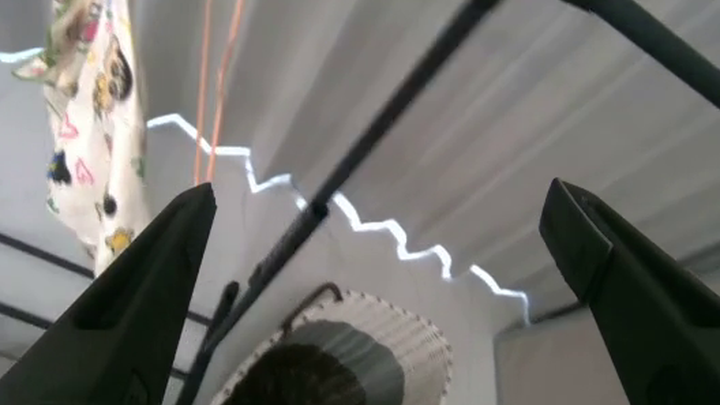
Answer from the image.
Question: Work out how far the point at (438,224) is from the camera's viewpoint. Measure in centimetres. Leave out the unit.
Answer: 149.1

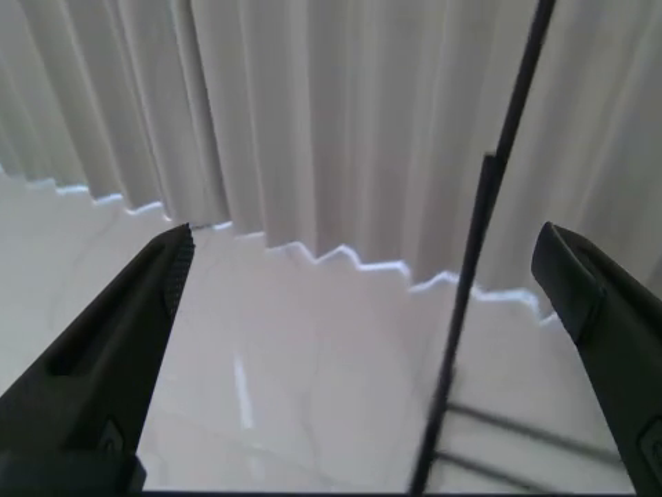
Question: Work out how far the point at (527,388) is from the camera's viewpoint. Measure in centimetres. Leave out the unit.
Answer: 119.0

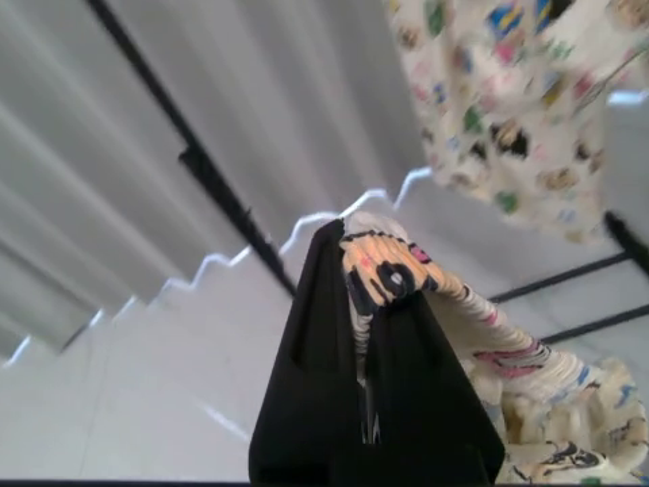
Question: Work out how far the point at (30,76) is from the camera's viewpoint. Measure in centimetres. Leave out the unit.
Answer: 103.3

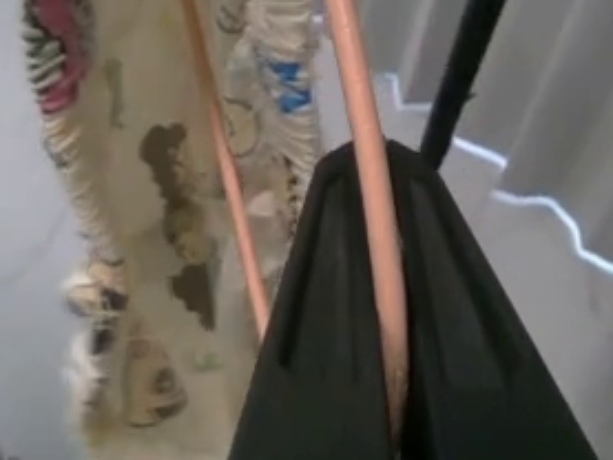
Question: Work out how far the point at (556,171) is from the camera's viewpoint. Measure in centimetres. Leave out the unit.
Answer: 155.4

